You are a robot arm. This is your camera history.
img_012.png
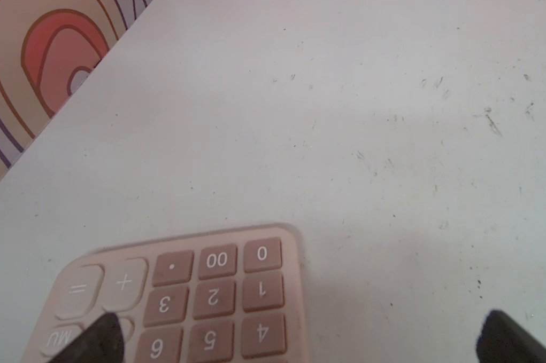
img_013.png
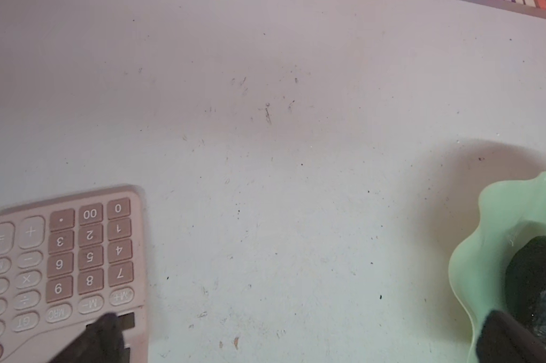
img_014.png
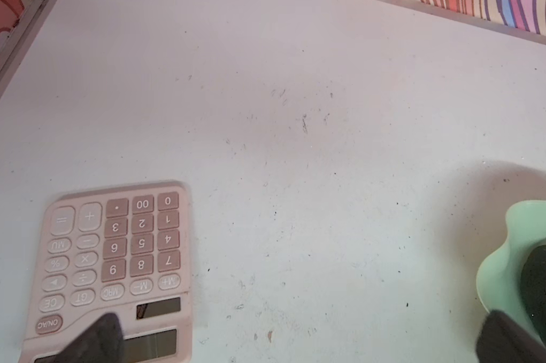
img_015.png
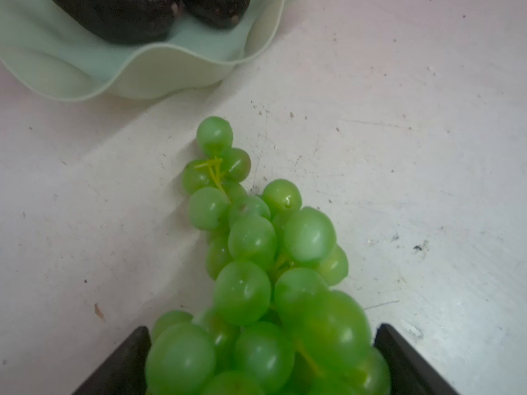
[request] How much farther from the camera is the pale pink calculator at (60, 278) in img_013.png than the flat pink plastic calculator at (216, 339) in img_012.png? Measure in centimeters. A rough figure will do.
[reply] 13 centimetres
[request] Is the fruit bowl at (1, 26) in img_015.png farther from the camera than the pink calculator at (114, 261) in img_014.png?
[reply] no
